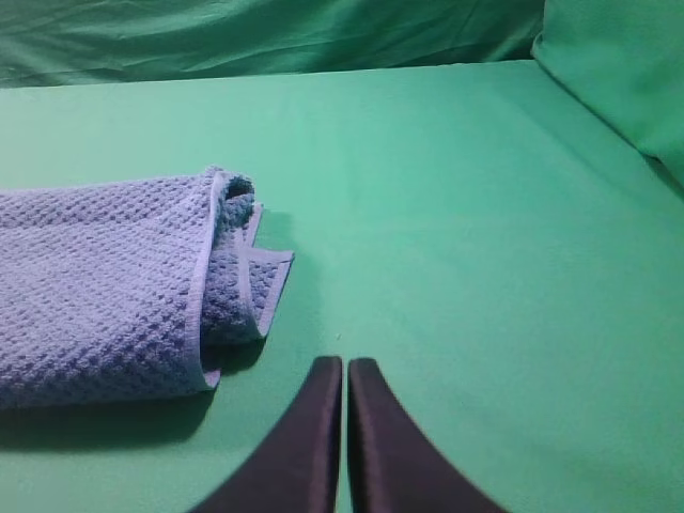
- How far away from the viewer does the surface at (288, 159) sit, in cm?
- roughly 49.1 cm
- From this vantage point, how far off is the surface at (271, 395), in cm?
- roughly 27.9 cm
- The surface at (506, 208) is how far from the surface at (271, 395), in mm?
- roughly 229 mm
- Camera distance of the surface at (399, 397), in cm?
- roughly 27.2 cm
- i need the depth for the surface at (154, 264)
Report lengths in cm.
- roughly 31.5 cm
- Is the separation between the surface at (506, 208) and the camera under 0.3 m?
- no
